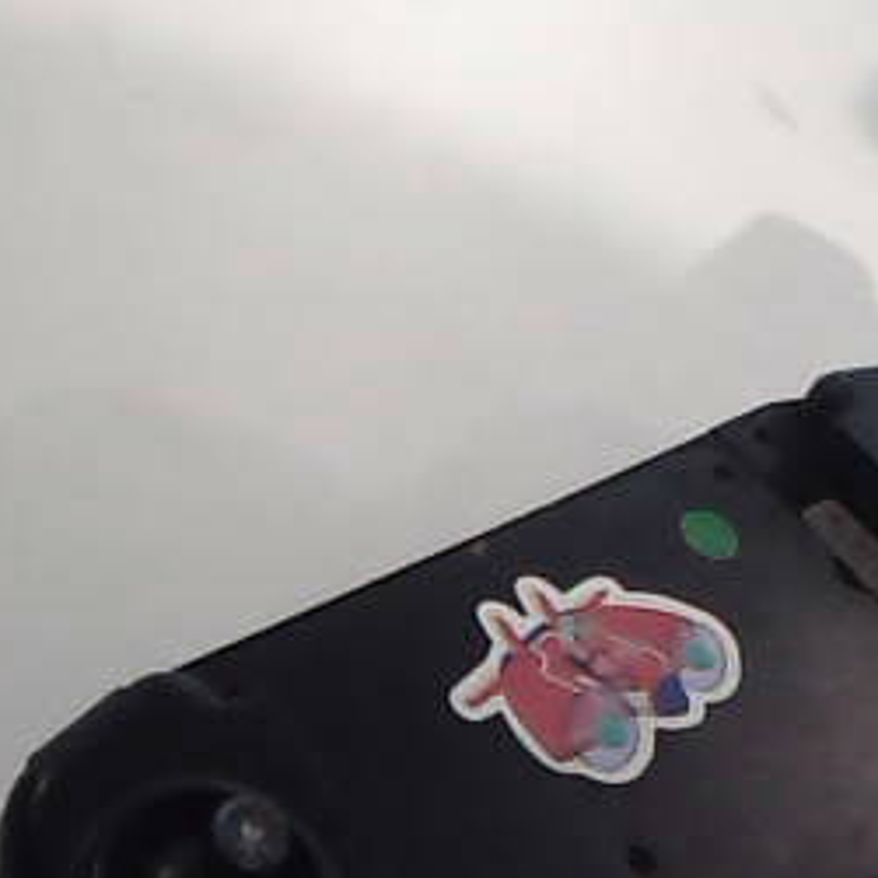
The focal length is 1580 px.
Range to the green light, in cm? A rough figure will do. 27cm
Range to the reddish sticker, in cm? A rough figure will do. 24cm
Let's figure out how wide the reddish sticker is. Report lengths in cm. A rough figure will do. 3cm
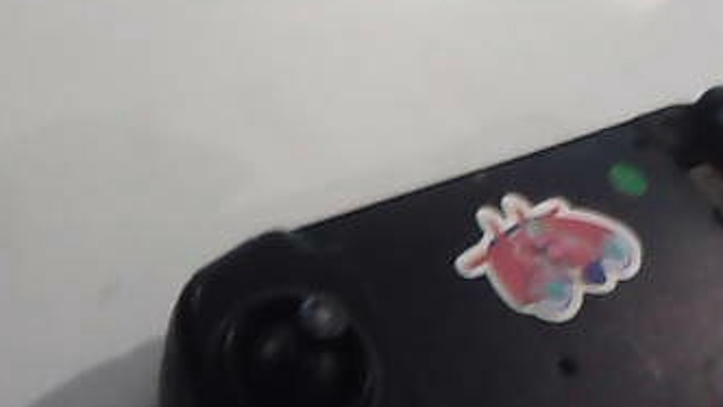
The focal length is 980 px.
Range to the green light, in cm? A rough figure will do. 27cm
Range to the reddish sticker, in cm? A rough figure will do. 24cm
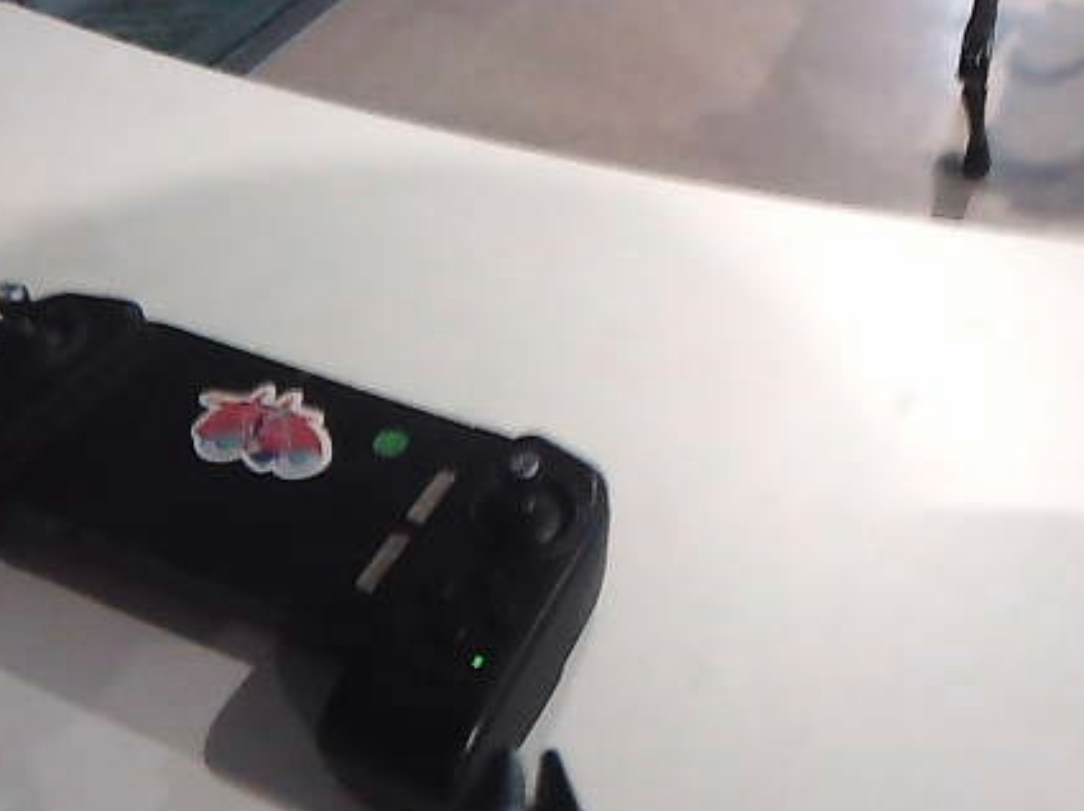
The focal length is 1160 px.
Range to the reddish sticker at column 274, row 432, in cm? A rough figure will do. 35cm
